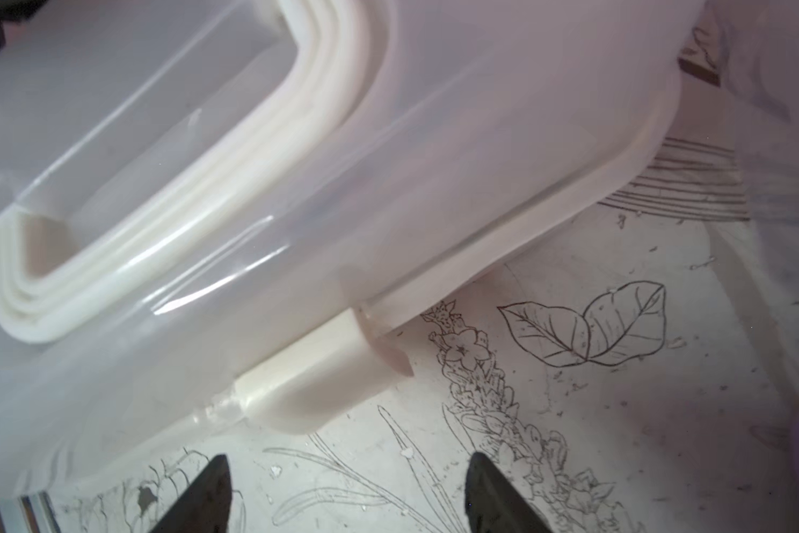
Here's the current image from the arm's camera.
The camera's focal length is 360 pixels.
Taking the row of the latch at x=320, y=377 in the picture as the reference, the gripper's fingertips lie below it.
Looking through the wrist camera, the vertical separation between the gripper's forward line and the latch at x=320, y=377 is 0.010 meters up.
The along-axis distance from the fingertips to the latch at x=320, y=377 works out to 0.025 meters.
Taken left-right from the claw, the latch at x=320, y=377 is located 0.009 meters to the left.
